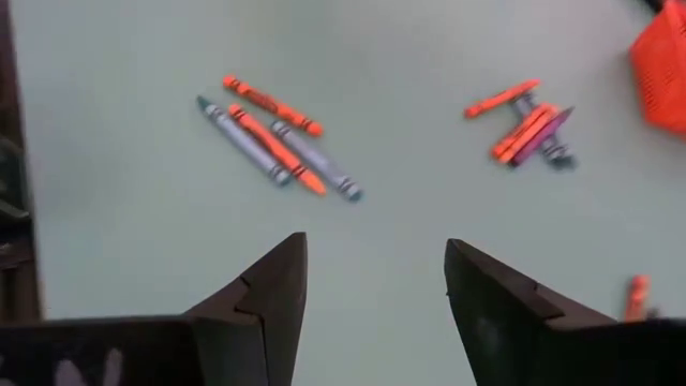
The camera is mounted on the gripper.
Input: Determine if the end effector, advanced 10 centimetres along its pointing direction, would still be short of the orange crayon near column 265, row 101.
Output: Yes.
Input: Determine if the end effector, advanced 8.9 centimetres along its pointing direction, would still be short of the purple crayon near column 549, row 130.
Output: Yes.
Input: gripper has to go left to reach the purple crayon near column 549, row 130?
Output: No.
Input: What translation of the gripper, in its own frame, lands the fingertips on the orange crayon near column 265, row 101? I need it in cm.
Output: left 7.3, up 3.0 and forward 16.9
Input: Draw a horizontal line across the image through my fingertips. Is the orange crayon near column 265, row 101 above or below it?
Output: Above.
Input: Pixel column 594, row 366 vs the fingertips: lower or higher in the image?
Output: Lower.
